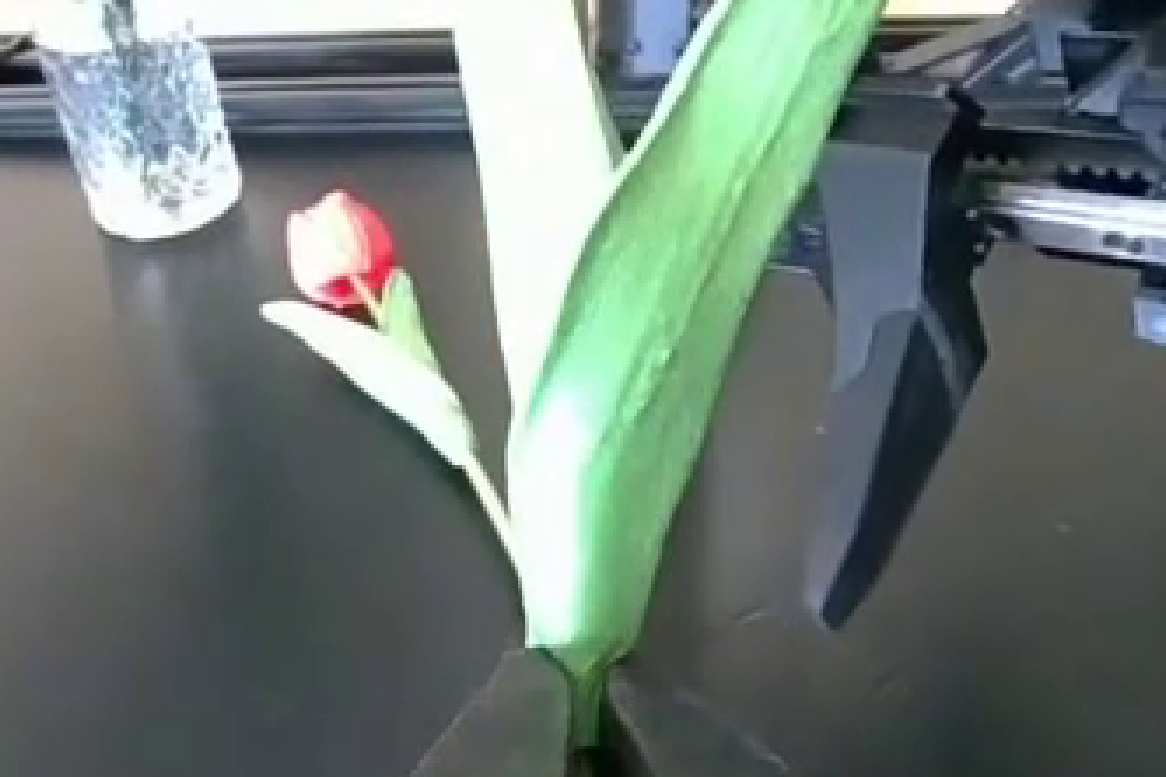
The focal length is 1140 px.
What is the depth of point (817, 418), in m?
0.36
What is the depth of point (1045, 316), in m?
0.38
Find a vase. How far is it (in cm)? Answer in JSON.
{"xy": [127, 64], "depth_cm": 41.8}
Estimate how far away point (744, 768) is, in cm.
7.8
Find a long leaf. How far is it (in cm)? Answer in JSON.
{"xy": [607, 421], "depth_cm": 10.0}
